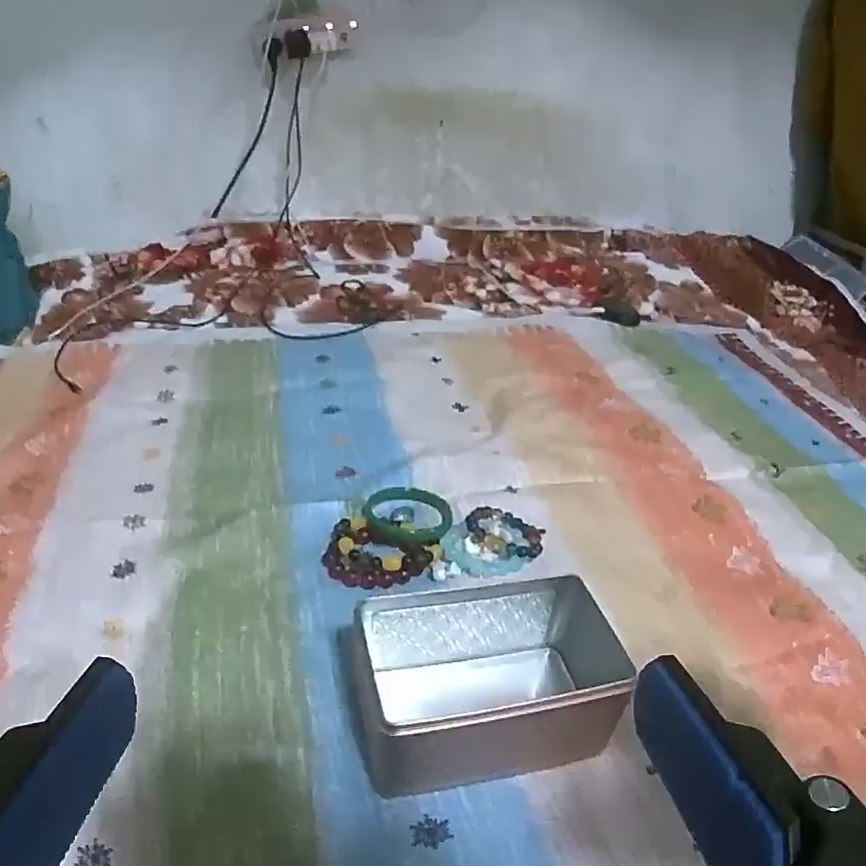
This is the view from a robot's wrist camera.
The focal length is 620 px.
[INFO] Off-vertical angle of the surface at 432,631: 7 deg
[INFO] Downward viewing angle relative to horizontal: 30 deg
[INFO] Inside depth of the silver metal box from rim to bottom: 63 millimetres
